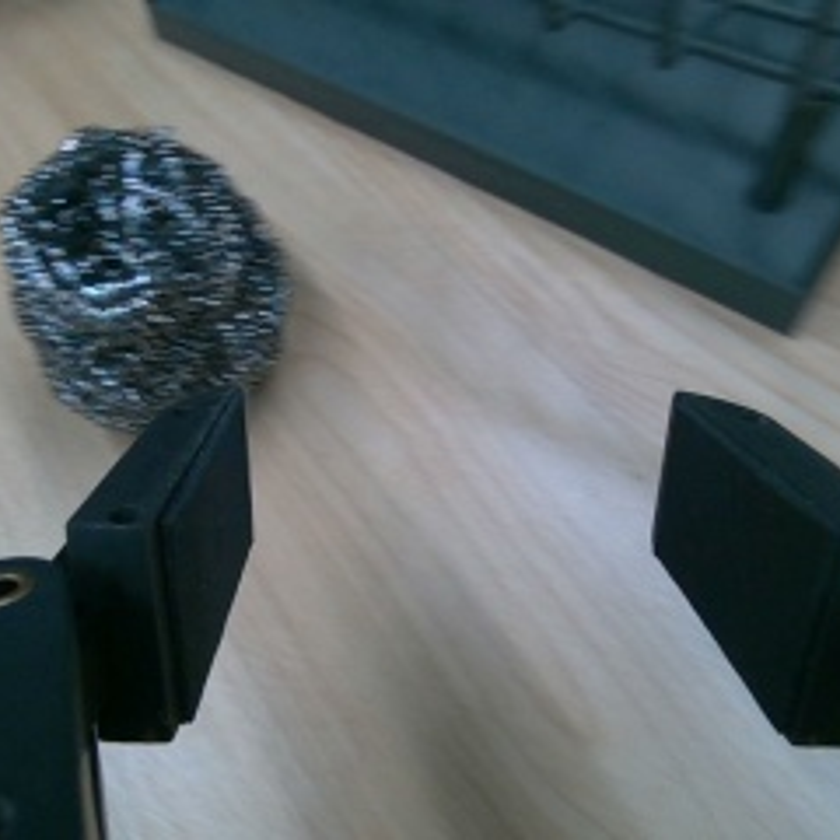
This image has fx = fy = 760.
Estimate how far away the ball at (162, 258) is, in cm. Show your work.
Physical size ~ 5.4 cm
Endpoints: (19, 314), (261, 221)
Size in the image = sqrt((261 - 19)**2 + (314 - 221)**2) = 259 px
Depth = focal length * physical size / size in the image = 760 * 5.4 / 259 = 15.8 cm
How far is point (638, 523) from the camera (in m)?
0.152
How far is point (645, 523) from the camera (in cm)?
15.2
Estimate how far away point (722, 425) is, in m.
0.090
